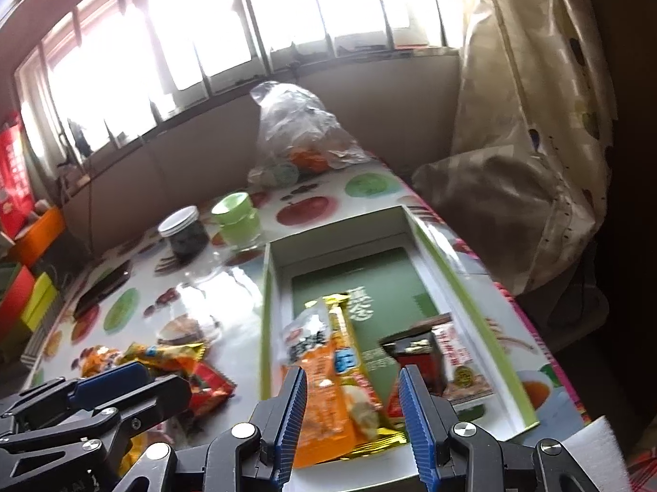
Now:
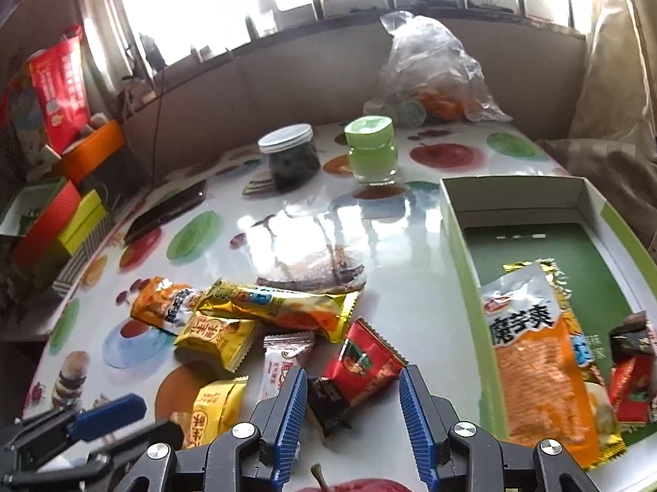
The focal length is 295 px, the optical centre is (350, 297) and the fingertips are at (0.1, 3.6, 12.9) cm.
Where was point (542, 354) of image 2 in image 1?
[314, 367]
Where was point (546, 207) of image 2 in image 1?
[373, 240]
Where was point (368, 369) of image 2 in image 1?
[206, 391]
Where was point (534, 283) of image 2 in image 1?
[319, 314]
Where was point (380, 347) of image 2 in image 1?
[215, 376]
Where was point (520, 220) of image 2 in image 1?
[344, 258]
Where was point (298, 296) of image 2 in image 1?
[170, 349]
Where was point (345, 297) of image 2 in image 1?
[202, 345]
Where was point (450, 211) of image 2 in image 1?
[270, 269]
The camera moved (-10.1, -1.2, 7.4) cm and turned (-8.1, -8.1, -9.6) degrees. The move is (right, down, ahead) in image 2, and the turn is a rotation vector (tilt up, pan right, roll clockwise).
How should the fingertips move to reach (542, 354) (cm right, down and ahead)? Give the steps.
Same point in image 1: (314, 367)
Lens distortion: too large to triangulate
Depth ≈ 12.7 cm
Right of the camera ≈ 10.0 cm
Down from the camera ≈ 2.9 cm
Offset = (right, down, depth) - fingertips = (10.0, 2.9, 12.7) - (0.1, 3.6, 12.9) = (9.9, -0.7, -0.2) cm
Is that point where the fingertips would close? no
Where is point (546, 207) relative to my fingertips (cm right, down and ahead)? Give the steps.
Same point in image 1: (373, 240)
Lens distortion: too large to triangulate
Depth ≈ 21.9 cm
Right of the camera ≈ 18.2 cm
Down from the camera ≈ -8.4 cm
Offset = (right, down, depth) - fingertips = (18.2, -8.4, 21.9) - (0.1, 3.6, 12.9) = (18.1, -12.0, 9.0) cm
Is that point where the fingertips would close? no
